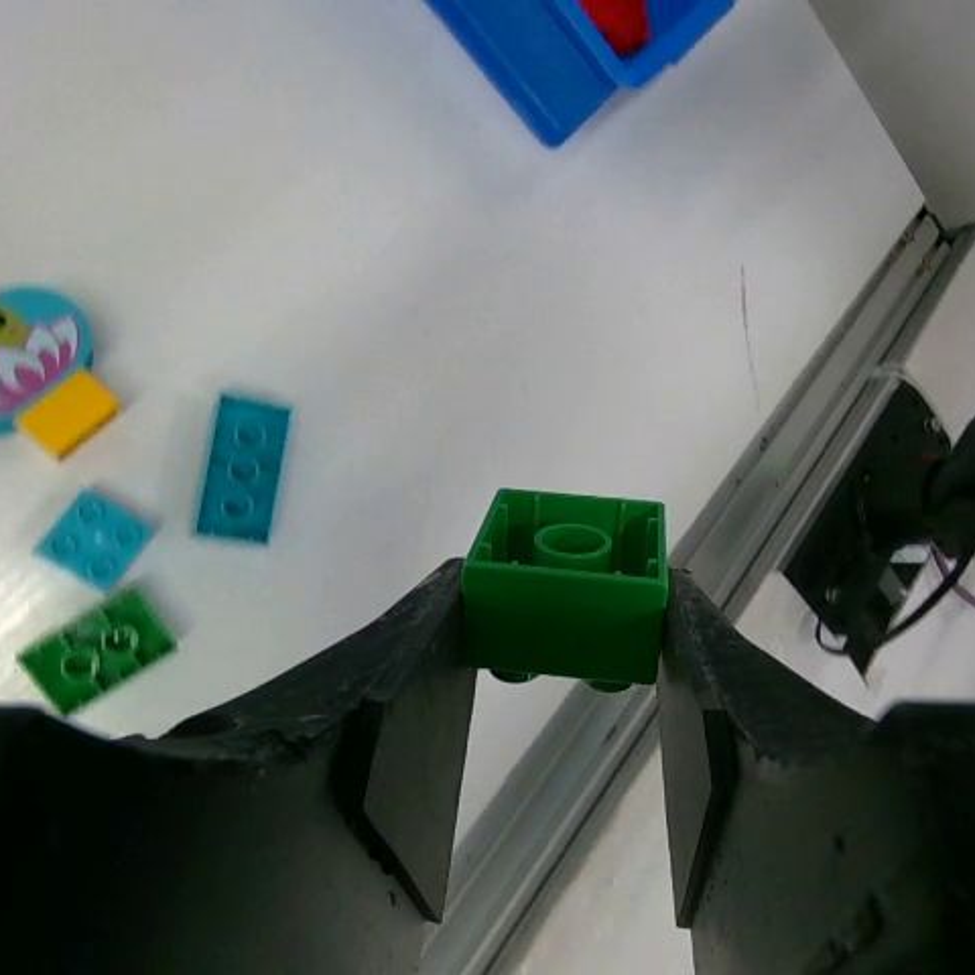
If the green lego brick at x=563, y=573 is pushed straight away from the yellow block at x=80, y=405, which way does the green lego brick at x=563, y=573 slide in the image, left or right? right
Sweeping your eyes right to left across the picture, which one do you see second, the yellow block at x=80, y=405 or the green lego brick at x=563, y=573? the yellow block
